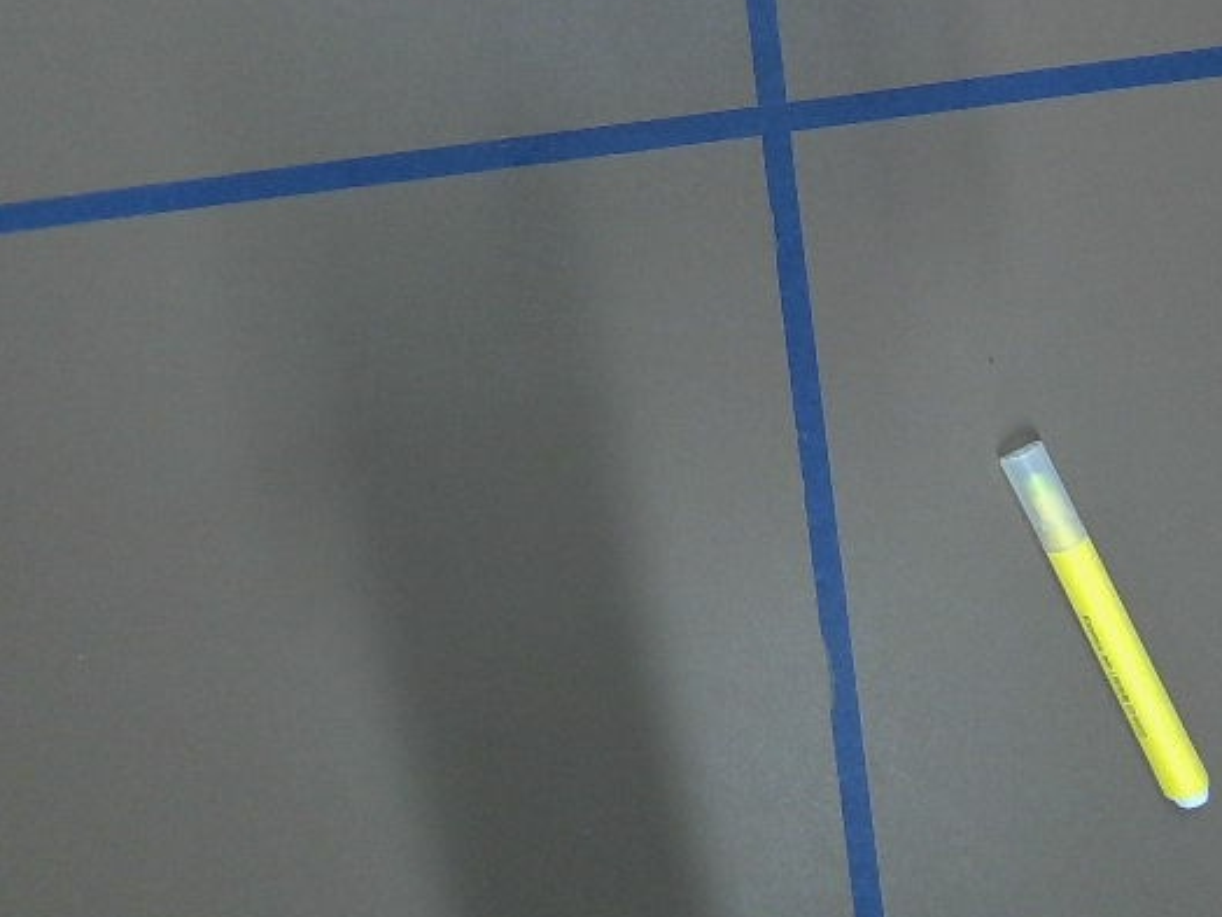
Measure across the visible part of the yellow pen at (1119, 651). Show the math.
Physical span ≈ 13.7 cm
Edges: (1017, 443), (1197, 807)
Apparent span = √((1197 - 1017)² + (807 - 443)²) = 406 px
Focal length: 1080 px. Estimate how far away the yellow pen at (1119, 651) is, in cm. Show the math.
Distance = focal length · physical span / apparent span = 1080 · 13.7 / 406 = 36.4 cm
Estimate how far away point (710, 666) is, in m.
0.376
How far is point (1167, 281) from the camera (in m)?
0.370
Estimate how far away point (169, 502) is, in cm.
37.8
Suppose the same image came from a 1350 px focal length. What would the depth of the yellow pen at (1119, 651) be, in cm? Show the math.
Distance = focal length · physical span / apparent span = 1350 · 13.7 / 406 = 45.6 cm
